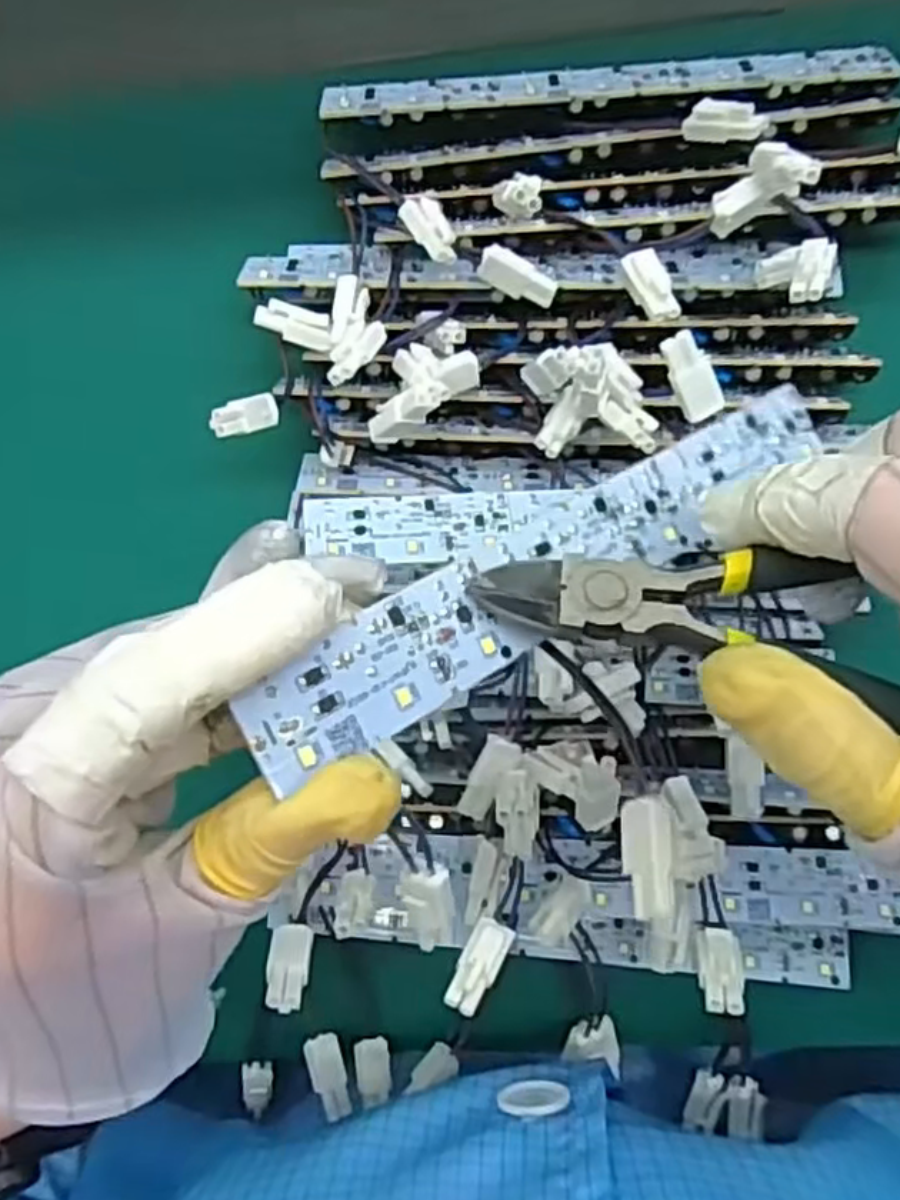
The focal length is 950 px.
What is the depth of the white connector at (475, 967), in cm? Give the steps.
Opposite edges: (500, 922), (455, 1011)
Physical size ≈ 2.7 cm
Apparent size = sqrt((500 - 455)^2 + (1011 - 922)^2) = 100 px
Distance = focal length * physical size / apparent size = 950 * 2.7 / 100 = 25.6 cm
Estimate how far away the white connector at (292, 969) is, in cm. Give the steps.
Opposite edges: (293, 922), (280, 1014)
Physical size ≈ 2.4 cm
Apparent size = sqrt((293 - 280)^2 + (1014 - 922)^2) = 93 px
Distance = focal length * physical size / apparent size = 950 * 2.4 / 93 = 24.5 cm
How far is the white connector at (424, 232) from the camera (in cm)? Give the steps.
Opposite edges: (406, 196), (454, 260)
Physical size ≈ 2.5 cm
Apparent size = sqrt((454 - 406)^2 + (260 - 196)^2) = 80 px
Distance = focal length * physical size / apparent size = 950 * 2.5 / 80 = 29.7 cm
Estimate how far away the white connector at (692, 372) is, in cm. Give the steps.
Opposite edges: (675, 334), (707, 420)
Physical size ≈ 2.6 cm
Apparent size = sqrt((707 - 675)^2 + (420 - 334)^2) = 92 px
Distance = focal length * physical size / apparent size = 950 * 2.6 / 92 = 26.8 cm
